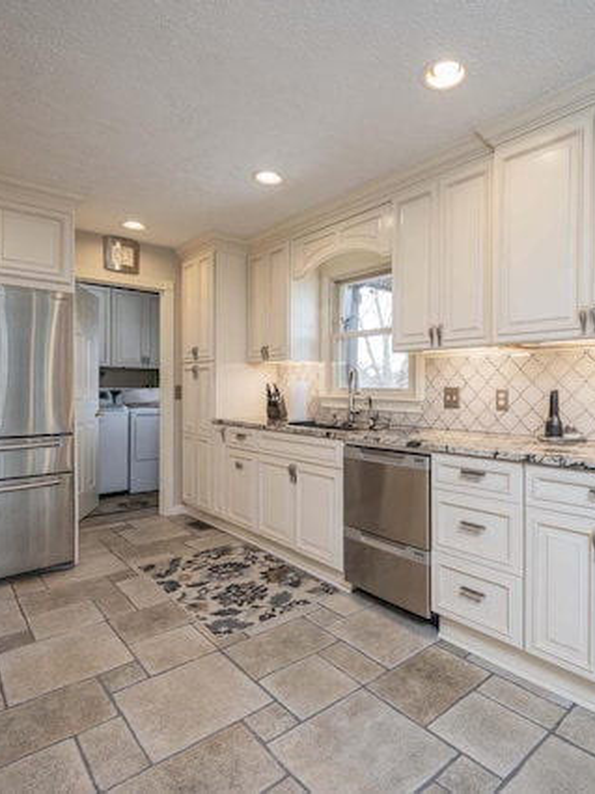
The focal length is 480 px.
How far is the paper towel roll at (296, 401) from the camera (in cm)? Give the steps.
Edge pixels: (296, 380), (299, 421)
Actual span ≈ 32.5 cm
Apparent span = √((299 − 296)² + (421 − 380)²) = 41 px
Distance from the camera = focal length × actual span / apparent span = 480 × 32.5 / 41 = 380.5 cm
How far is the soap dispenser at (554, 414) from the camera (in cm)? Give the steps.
Edge pixels: (554, 389), (554, 439)
Actual span ≈ 23.7 cm
Apparent span = 439 − 389 = 50 px
Distance from the camera = focal length × actual span / apparent span = 480 × 23.7 / 50 = 227.5 cm
